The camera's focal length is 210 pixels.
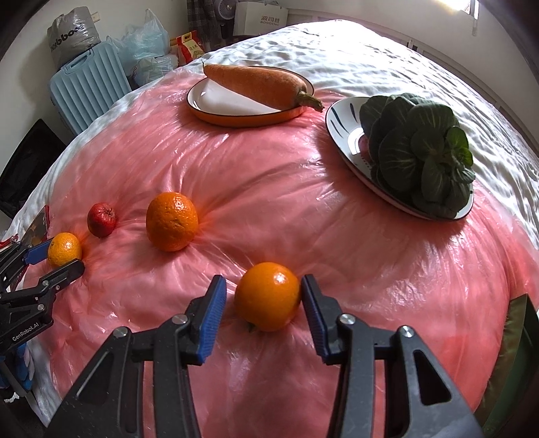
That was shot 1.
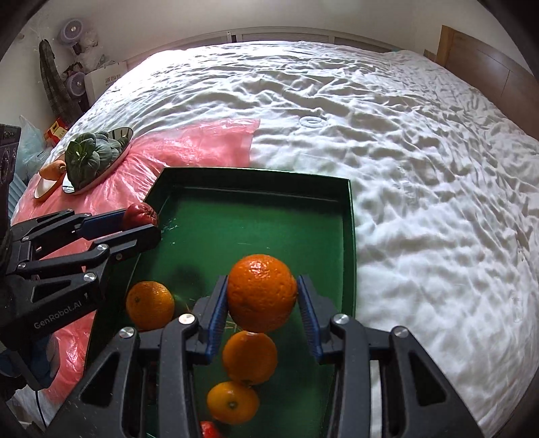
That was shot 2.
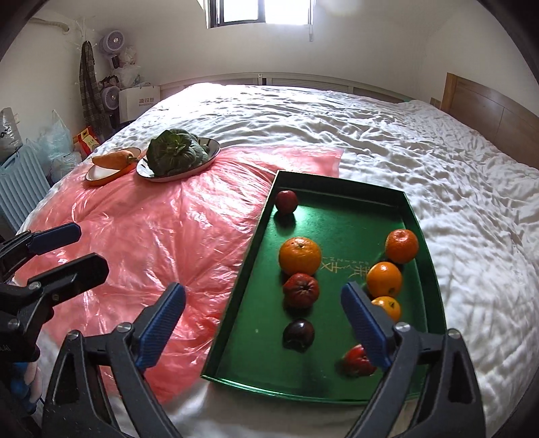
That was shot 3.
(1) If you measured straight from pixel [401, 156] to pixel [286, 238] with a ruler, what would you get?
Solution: Straight line: 15.6 inches.
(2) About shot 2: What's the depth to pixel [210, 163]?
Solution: 9.9 inches from the camera.
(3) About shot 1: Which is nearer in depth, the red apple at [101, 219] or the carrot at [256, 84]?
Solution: The red apple is in front.
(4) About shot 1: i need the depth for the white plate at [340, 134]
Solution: 7.3 inches from the camera.
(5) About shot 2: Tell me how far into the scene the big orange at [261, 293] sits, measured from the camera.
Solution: 3.7 inches or so.
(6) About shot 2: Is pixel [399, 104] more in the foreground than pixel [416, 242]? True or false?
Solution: false
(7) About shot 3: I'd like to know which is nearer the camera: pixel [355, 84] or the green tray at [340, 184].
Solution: Looks like the green tray at [340, 184].
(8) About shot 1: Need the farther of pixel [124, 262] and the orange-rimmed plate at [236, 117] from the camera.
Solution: The orange-rimmed plate at [236, 117] is further away.
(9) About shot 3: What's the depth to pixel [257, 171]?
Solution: 14.3 inches.
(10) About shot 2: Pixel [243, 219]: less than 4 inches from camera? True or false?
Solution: false
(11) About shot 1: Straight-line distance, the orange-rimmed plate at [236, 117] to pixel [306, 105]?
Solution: roughly 3.1 inches
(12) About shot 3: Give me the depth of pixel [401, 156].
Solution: 16.1 inches from the camera.
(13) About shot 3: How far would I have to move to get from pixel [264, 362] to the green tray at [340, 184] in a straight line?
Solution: roughly 10.8 inches
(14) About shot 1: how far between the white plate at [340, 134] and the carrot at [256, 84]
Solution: Just about 4.5 inches.
